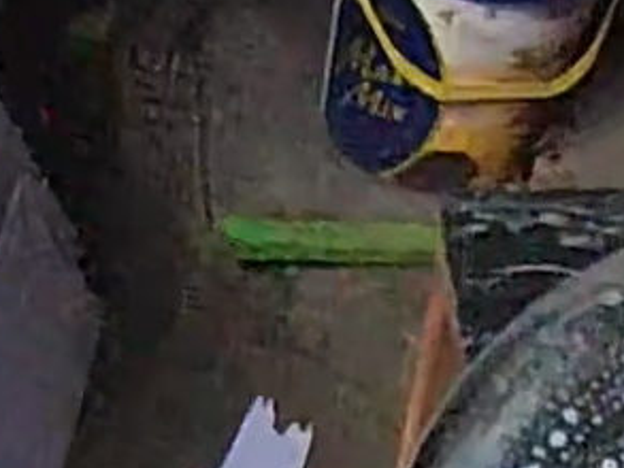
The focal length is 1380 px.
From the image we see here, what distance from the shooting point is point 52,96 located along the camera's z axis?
1.17 metres

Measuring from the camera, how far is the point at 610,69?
3.977ft

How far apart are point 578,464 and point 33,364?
27.69 inches

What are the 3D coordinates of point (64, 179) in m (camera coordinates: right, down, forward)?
(-0.210, -0.046, 1.180)

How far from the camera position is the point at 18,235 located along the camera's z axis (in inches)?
42.61

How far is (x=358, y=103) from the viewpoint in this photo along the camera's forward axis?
1.12 m

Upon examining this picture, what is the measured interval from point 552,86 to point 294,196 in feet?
0.87

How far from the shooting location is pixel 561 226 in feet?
1.75

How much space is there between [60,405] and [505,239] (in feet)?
2.22

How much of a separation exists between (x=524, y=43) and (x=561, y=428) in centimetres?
60.6

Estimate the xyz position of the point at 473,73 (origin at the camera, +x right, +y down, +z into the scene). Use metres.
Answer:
(0.122, -0.121, 1.040)

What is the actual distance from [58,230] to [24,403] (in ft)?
0.51

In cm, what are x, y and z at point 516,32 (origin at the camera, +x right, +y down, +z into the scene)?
(15.2, -14.9, 102.3)

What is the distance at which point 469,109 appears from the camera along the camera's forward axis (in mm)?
1067

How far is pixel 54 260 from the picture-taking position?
1.13 m

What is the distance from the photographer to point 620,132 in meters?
1.22

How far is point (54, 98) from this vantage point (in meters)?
1.17
